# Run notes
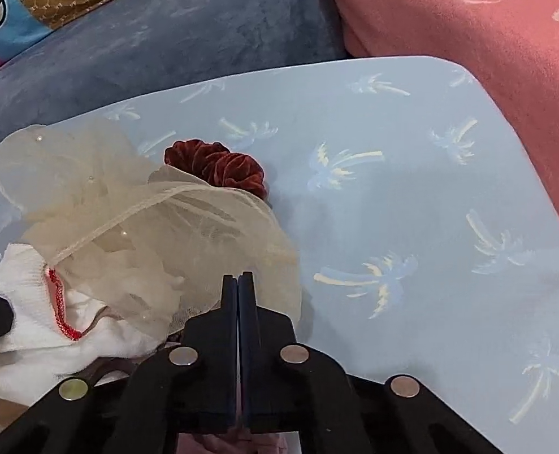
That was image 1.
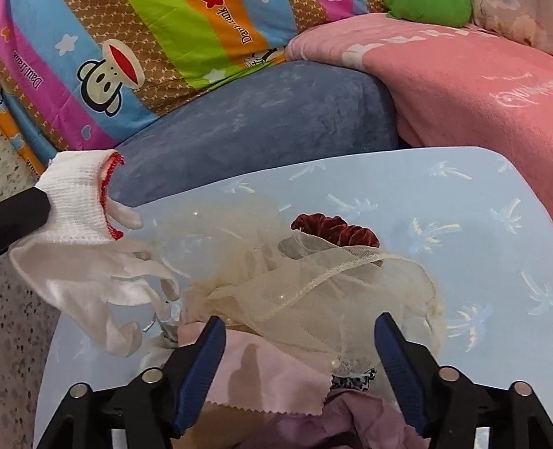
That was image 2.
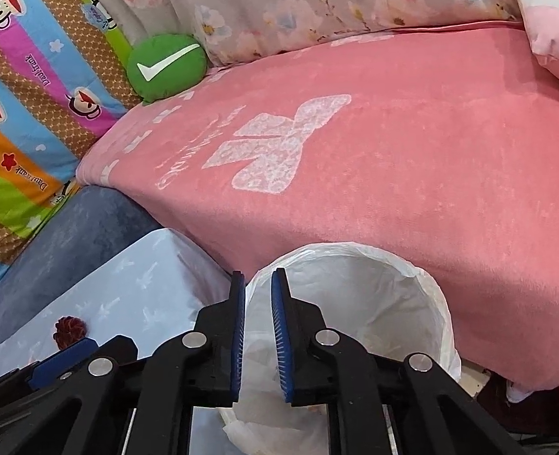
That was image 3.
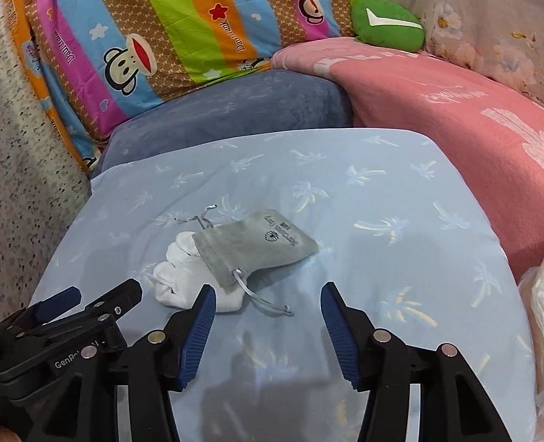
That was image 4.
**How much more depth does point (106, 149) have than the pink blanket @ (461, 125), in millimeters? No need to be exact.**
423 mm

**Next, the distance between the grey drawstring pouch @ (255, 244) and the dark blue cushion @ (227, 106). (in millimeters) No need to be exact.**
504 mm

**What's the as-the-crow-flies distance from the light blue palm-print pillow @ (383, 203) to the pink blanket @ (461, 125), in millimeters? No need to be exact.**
251 mm

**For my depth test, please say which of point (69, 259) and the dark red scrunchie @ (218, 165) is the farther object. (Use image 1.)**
the dark red scrunchie @ (218, 165)

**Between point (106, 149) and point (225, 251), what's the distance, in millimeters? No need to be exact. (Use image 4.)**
828 mm

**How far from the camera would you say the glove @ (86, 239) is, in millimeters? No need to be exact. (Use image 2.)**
107 mm

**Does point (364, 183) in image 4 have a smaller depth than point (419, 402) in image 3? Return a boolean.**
false

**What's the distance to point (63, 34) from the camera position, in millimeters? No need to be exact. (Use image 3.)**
761 mm

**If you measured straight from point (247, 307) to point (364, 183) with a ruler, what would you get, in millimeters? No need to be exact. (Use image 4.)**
191 mm

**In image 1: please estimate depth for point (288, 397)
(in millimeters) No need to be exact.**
73 mm

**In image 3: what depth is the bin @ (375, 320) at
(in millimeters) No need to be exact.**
407 mm

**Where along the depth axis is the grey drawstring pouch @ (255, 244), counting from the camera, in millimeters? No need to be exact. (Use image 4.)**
210 mm

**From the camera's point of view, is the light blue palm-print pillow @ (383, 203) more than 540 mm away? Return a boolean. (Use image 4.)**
false

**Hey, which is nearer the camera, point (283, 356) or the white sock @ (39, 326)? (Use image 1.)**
point (283, 356)

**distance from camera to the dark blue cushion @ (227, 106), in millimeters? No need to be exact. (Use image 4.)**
582 mm

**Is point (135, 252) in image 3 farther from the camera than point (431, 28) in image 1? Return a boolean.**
true

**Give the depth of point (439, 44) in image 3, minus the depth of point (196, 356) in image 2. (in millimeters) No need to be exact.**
443 mm

